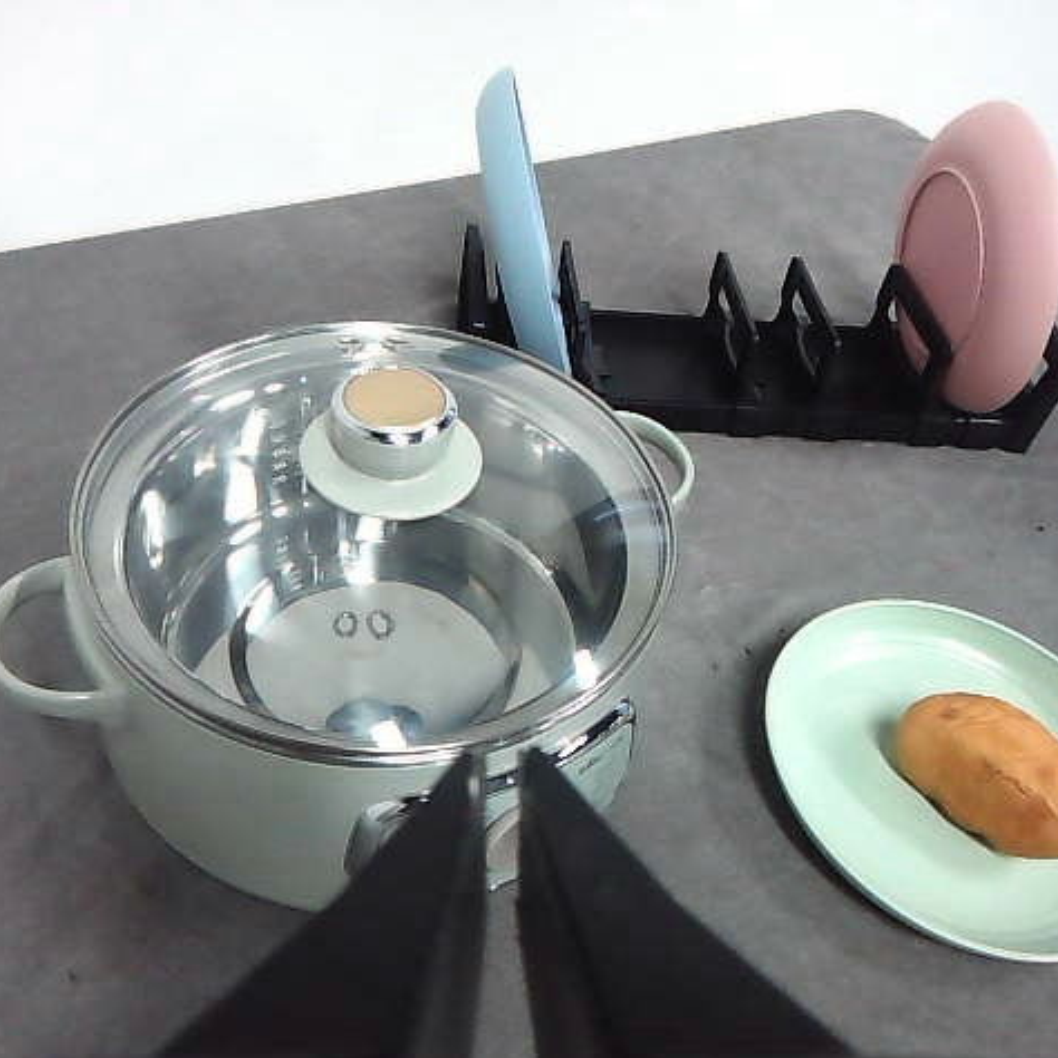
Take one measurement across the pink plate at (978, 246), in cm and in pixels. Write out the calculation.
Actual span ≈ 19.3 cm
Edges: (979, 106), (979, 411)
Apparent span = 411 - 106 = 305 px
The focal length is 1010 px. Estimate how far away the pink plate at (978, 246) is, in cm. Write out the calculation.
Depth = focal length * actual span / apparent span = 1010 * 19.3 / 305 = 63.9 cm
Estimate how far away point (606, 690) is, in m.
0.373
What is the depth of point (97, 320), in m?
0.707
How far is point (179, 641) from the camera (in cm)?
44.3
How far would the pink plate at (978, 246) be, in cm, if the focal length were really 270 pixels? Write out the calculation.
Depth = focal length * actual span / apparent span = 270 * 19.3 / 305 = 17.1 cm
